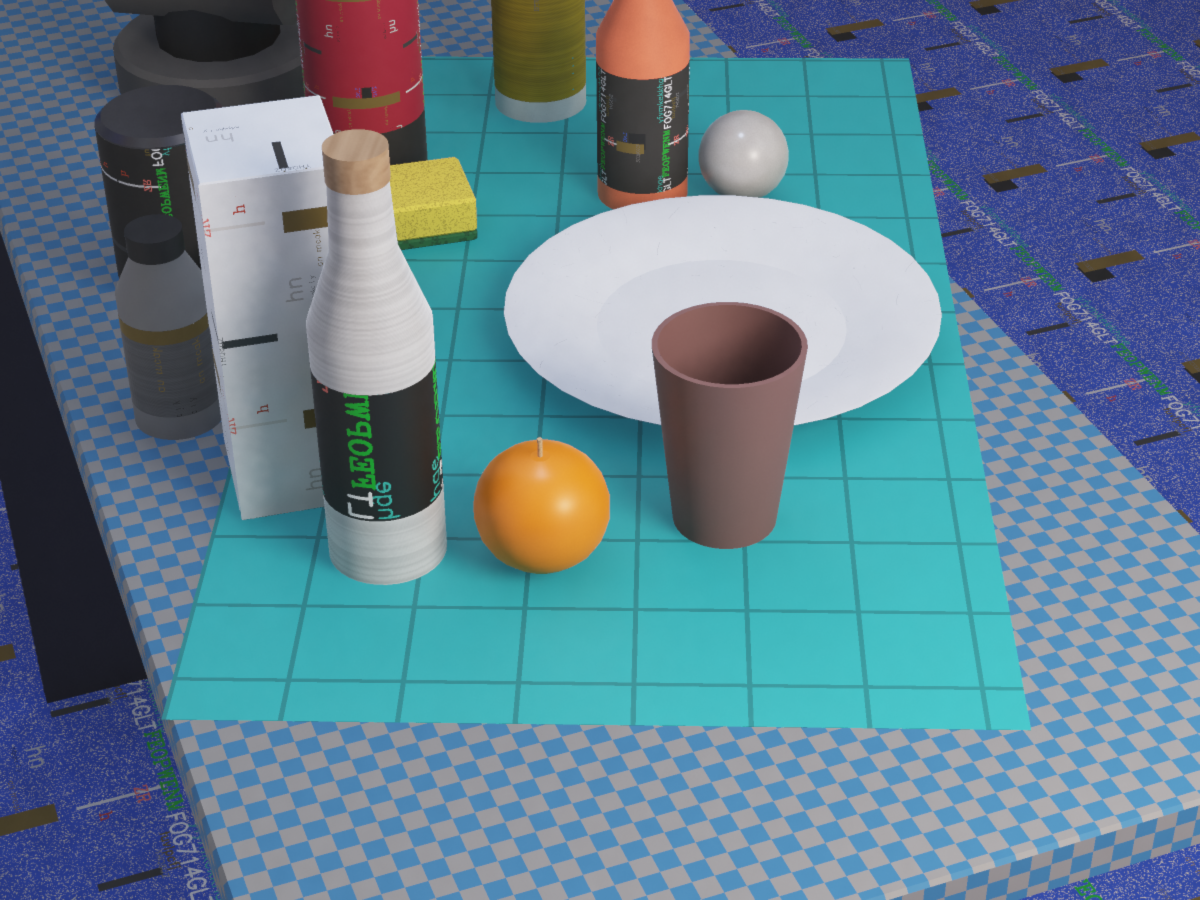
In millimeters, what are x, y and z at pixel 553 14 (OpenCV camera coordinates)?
(-30, -284, 1479)

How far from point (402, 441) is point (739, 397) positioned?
0.162 m

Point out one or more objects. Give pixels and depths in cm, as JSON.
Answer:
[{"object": "bottle", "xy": [166, 332], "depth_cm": 119.2}, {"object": "box", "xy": [262, 287], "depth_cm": 109.7}]

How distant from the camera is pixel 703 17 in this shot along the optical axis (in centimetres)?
372.3

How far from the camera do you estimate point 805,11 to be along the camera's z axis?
3738 mm

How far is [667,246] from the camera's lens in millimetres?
1375

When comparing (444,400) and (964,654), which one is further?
(444,400)

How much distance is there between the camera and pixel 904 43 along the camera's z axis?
3.639 m

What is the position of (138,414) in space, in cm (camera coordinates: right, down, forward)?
(-25.1, -1.9, 123.4)

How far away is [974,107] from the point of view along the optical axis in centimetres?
345.9

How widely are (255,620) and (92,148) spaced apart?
511 mm

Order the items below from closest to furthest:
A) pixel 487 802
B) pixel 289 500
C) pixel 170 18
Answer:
pixel 487 802 < pixel 289 500 < pixel 170 18

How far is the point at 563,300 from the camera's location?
132.3 centimetres

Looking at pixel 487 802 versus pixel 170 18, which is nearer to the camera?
pixel 487 802

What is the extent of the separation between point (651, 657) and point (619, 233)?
0.374 m

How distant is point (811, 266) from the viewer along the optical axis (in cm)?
135.8

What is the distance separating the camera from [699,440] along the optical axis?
1106mm

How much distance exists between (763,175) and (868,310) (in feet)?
0.449
